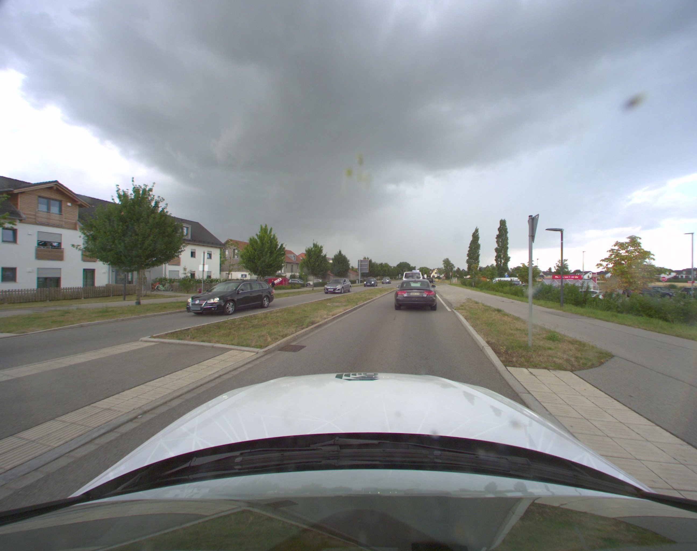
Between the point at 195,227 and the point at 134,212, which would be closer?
the point at 134,212

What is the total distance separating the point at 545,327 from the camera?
7253 mm

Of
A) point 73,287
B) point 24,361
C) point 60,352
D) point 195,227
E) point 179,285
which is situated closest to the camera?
point 24,361

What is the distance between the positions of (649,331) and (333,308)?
10235 mm

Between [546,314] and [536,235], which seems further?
[546,314]

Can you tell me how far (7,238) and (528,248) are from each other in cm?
3267

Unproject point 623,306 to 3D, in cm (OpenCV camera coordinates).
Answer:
(1399, 166, 1348)

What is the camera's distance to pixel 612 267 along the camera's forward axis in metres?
16.4

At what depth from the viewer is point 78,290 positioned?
20.2 metres

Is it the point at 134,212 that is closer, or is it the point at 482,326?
the point at 482,326

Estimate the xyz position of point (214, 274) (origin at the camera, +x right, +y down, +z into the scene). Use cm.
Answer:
(-2031, 13, 3817)

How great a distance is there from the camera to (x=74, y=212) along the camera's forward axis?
22994 millimetres

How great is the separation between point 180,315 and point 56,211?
22042 millimetres

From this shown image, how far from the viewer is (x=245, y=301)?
11739mm

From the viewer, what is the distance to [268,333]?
680cm

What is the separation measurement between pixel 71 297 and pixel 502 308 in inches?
1147

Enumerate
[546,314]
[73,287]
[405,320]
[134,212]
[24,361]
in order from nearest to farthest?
[24,361] < [405,320] < [546,314] < [134,212] < [73,287]

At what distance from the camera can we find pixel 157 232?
46.8 feet

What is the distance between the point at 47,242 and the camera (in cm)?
2142

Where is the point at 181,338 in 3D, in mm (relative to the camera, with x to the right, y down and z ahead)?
(-4040, 1496, 6132)

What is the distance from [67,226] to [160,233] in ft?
52.9

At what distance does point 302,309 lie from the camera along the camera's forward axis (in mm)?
11337

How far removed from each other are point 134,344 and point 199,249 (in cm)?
3409
